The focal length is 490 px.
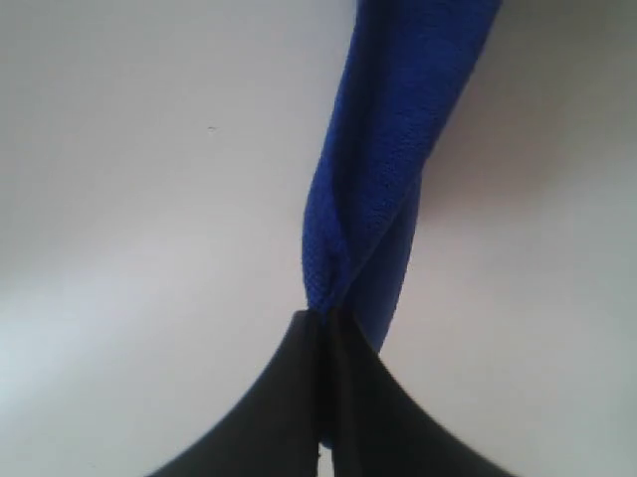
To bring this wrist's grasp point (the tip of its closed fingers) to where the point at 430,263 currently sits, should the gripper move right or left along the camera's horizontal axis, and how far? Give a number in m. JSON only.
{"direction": "right", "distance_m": 0.075}

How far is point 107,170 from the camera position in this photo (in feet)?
1.306

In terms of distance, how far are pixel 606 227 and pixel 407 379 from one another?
0.163m

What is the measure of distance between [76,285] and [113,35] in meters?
0.213

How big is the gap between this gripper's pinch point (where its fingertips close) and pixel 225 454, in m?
0.058

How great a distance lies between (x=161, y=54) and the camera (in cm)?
36.4

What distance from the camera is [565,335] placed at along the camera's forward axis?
30.9cm

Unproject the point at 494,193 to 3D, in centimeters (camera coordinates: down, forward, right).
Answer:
(-1.4, 30.7, 11.1)

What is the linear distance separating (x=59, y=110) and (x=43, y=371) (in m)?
0.243

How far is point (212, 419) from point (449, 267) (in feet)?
0.780

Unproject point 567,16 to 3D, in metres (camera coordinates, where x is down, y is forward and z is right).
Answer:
(-0.113, 0.279, 0.141)

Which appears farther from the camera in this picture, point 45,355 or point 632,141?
point 45,355

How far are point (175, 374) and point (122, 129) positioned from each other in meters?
0.206

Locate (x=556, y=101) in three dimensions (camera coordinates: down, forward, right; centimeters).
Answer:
(-6.7, 28.8, 14.0)

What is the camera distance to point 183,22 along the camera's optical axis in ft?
1.161

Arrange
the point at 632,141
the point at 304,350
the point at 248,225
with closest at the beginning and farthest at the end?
1. the point at 304,350
2. the point at 632,141
3. the point at 248,225

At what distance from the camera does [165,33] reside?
360 millimetres

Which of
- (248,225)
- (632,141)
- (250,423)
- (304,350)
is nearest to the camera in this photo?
(250,423)

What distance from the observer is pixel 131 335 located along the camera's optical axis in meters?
0.422

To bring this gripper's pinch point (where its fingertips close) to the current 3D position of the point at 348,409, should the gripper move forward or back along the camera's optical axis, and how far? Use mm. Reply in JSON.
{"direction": "back", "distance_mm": 44}

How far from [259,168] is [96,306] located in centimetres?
20.1

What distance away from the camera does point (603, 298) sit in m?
0.299

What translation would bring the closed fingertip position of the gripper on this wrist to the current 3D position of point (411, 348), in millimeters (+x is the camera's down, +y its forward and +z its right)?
(61, 224, 65)

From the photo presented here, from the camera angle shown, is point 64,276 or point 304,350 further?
point 64,276

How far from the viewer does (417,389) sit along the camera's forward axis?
0.347m

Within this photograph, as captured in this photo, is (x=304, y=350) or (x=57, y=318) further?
(x=57, y=318)

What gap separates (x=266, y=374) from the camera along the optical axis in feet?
0.280
